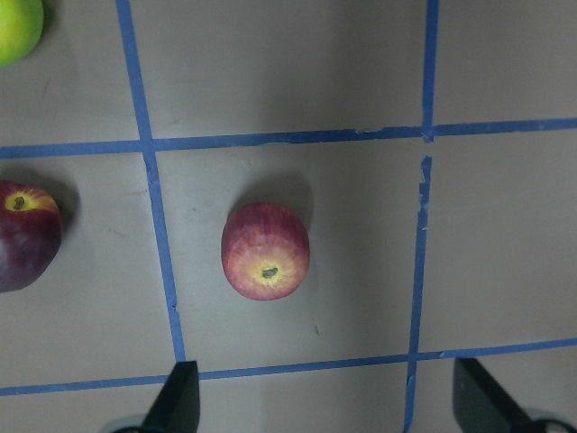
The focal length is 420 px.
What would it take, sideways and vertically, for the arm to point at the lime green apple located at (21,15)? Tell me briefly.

Correction is 18.9 cm left and 17.6 cm up.

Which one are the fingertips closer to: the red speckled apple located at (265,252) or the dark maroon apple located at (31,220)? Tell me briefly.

It's the red speckled apple.

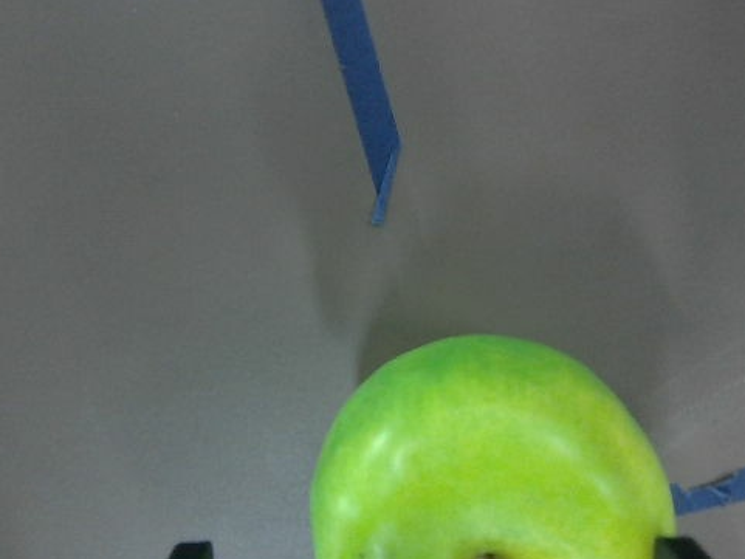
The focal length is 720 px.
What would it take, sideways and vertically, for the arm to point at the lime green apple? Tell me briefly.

Correction is 1.1 cm right and 1.9 cm up.

